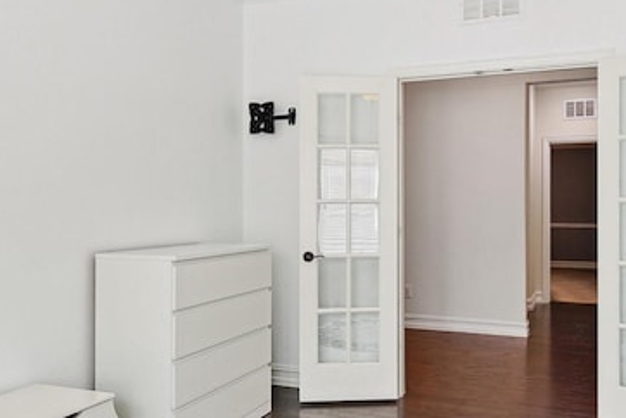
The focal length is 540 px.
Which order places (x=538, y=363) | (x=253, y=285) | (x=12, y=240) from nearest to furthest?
(x=12, y=240), (x=253, y=285), (x=538, y=363)

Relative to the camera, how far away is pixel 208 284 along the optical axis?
9.45ft

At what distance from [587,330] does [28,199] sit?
4706mm

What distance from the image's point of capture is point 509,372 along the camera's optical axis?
3867 mm

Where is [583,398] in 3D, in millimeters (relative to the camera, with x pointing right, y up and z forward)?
(1744, -1228, 3279)

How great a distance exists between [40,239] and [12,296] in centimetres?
26

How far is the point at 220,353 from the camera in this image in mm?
2980

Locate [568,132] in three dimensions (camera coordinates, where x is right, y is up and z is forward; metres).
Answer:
(2.93, 0.89, 5.86)

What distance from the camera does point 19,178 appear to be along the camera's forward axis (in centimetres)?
261

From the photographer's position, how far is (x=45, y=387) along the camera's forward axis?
8.46 ft

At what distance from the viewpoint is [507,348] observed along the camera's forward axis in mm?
4517

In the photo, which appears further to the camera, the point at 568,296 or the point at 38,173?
the point at 568,296

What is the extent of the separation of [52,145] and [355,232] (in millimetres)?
1719

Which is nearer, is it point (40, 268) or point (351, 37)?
point (40, 268)

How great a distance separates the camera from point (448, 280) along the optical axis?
5.24 metres

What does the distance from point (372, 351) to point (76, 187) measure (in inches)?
76.2

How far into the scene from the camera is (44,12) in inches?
107

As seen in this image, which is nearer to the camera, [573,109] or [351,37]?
[351,37]

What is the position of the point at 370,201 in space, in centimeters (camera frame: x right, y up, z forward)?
(39, 5, 353)

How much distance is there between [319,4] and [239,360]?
93.8 inches

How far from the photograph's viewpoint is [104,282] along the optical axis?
9.32ft

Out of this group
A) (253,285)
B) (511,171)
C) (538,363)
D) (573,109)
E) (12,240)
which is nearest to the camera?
(12,240)

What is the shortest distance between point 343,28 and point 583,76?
234 centimetres
